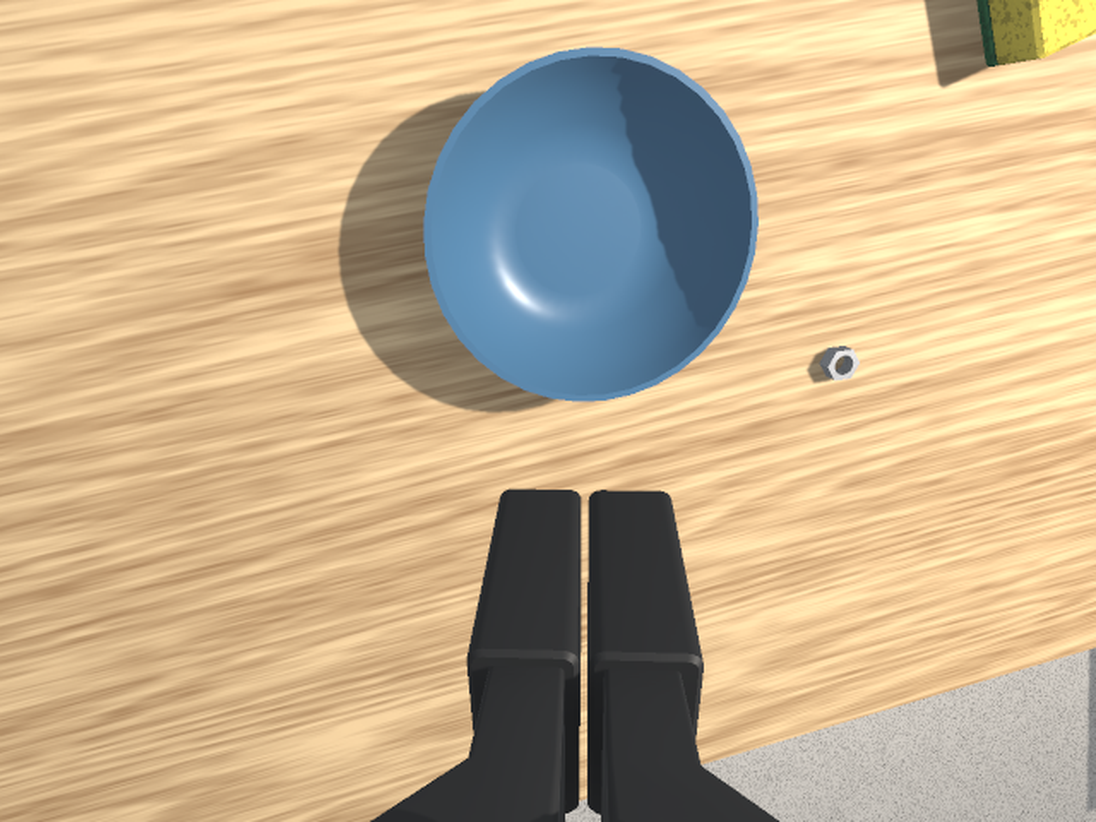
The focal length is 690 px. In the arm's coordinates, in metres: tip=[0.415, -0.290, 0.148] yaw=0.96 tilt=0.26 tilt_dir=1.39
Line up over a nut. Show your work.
Nut: at (846, 365)
Spot straight below the gripper: (461, 282)
Gap right in the image ~ 0.203 m
Gap up in the image ~ -0.057 m
Image right, in the arm's axes = (cos(yaw), sin(yaw)) = (cos(0.96), sin(0.96)) = (0.574, 0.819)
Image up, in the arm's axes = (-sin(yaw), cos(yaw)) = (-0.819, 0.574)
Move = gap right * image right + gap up * image up = 0.203 * (0.574, 0.819) + (-0.057) * (-0.819, 0.574) = (0.163, 0.134) m
Target = tip + move = (0.415, -0.290) + (0.163, 0.134) = (0.578, -0.156) m
Length of the move = sqrt(0.163**2 + 0.134**2) = 0.211 m
Lined up already (within 0.02 m)? 0.211 >= 0.02, so no
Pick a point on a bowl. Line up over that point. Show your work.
Bowl: at (591, 225)
Spot straight below the gripper: (461, 282)
Gap right in the image ~ 0.063 m
Gap up in the image ~ 0.021 m
Image right, in the arm's axes = (cos(yaw), sin(yaw)) = (cos(0.96), sin(0.96)) = (0.574, 0.819)
Image up, in the arm's axes = (-sin(yaw), cos(yaw)) = (-0.819, 0.574)
Move = gap right * image right + gap up * image up = 0.063 * (0.574, 0.819) + 0.021 * (-0.819, 0.574) = (0.019, 0.064) m
Target = tip + move = (0.415, -0.290) + (0.019, 0.064) = (0.434, -0.226) m
Length of the move = sqrt(0.019**2 + 0.064**2) = 0.067 m
Lined up already (within 0.02 m)? 0.067 >= 0.02, so no
